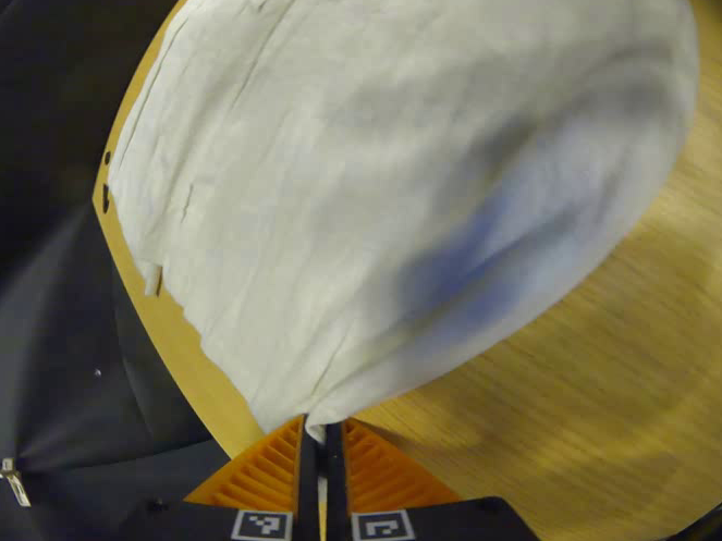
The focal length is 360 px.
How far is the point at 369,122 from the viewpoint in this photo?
0.14 metres

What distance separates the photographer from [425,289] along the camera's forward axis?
4.94 inches

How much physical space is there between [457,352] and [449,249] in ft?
0.14

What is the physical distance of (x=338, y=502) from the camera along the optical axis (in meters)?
0.08

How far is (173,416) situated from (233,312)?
474mm

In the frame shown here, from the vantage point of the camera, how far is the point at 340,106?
0.14 metres

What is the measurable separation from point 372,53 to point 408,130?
5.3 centimetres

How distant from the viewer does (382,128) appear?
133mm

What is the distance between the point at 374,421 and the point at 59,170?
1.885 feet

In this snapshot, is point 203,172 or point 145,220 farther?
point 145,220

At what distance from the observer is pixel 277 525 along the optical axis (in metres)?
0.06

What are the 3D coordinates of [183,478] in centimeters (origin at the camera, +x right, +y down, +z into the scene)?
(-29.1, 41.0, 43.9)

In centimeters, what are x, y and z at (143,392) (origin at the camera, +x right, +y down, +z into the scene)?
(-36.9, 24.4, 48.2)

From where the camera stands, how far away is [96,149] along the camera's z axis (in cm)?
41.7

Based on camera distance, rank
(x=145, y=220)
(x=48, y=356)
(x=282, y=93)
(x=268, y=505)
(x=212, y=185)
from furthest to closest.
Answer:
(x=48, y=356)
(x=145, y=220)
(x=212, y=185)
(x=282, y=93)
(x=268, y=505)

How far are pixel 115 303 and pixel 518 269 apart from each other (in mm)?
620

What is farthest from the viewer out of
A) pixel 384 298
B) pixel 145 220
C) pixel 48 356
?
pixel 48 356

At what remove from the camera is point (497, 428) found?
4.53 inches

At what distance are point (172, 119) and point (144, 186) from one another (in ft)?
0.26

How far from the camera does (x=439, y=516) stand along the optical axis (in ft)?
0.22

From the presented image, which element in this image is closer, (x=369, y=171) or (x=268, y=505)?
(x=268, y=505)

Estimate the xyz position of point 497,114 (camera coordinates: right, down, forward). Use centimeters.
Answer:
(4.9, -6.2, 10.5)

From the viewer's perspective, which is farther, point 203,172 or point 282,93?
point 203,172
